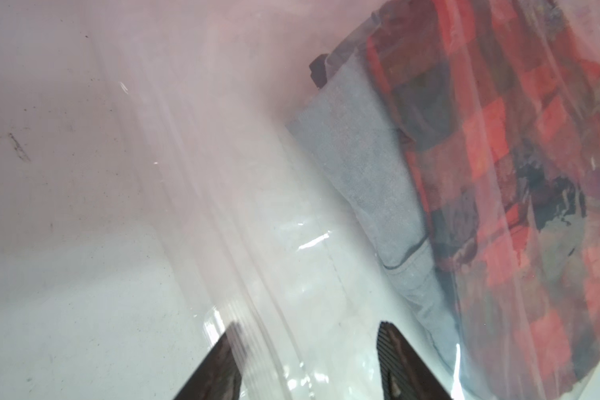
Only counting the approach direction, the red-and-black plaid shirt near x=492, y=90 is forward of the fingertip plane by 120 millimeters.
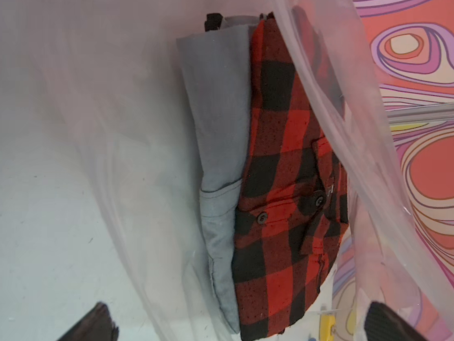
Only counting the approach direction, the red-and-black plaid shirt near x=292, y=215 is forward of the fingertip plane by 196 millimeters.
